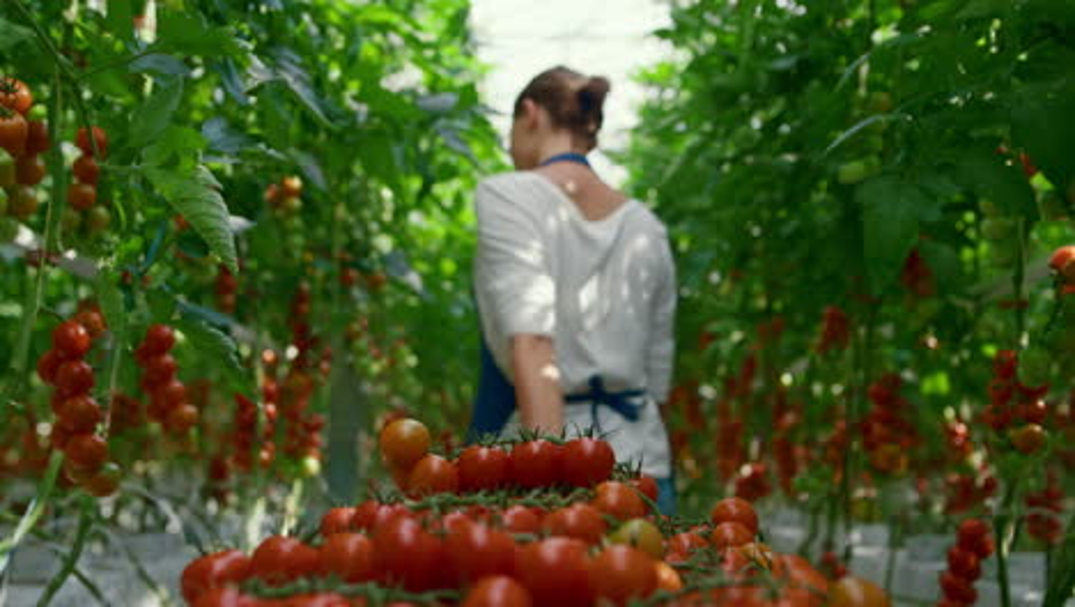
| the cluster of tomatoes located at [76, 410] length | 14.9 cm |
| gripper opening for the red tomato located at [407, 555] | 5.0 cm |
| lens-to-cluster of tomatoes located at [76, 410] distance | 124.2 cm |
